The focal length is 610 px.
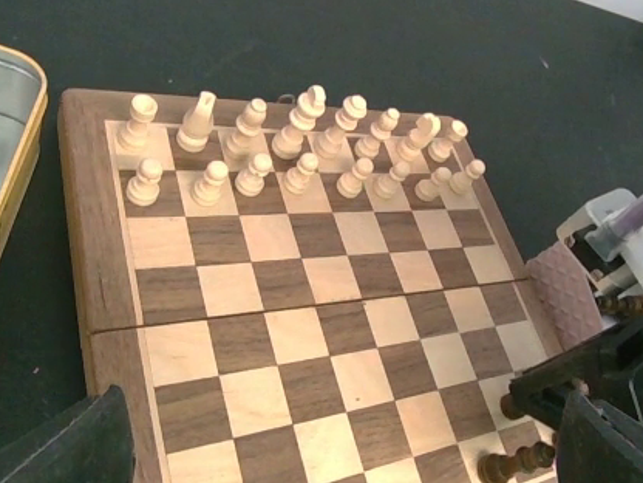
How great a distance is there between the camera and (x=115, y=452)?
9.2 centimetres

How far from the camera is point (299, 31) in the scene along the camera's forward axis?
48.2 cm

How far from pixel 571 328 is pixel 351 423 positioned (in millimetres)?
190

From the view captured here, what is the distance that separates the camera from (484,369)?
0.362m

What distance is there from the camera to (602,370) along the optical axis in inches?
10.52

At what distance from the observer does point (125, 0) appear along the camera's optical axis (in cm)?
41.9

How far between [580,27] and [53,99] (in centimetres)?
63.0

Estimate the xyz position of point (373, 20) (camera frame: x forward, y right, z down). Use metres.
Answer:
(0.536, 0.047, -0.197)

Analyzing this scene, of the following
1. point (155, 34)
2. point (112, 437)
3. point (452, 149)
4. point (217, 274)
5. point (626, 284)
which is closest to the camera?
point (112, 437)

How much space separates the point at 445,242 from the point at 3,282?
25.8 cm

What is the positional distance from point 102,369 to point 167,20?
26.4cm

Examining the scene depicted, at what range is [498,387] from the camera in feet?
1.183

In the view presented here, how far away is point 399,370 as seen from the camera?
0.336m

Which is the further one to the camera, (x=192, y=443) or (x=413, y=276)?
(x=413, y=276)

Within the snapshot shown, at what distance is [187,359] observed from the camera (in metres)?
0.288

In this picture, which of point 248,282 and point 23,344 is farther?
point 248,282

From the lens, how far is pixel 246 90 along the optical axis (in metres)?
0.426

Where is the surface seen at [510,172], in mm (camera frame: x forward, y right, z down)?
(514, 163, -59)

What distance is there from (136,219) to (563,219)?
14.26 inches

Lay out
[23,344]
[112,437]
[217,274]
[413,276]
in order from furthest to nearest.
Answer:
[413,276] → [217,274] → [23,344] → [112,437]

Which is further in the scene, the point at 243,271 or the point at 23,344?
the point at 243,271

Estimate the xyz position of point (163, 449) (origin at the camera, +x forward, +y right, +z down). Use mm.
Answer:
(265, -68, 89)

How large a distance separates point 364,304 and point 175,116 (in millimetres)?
154
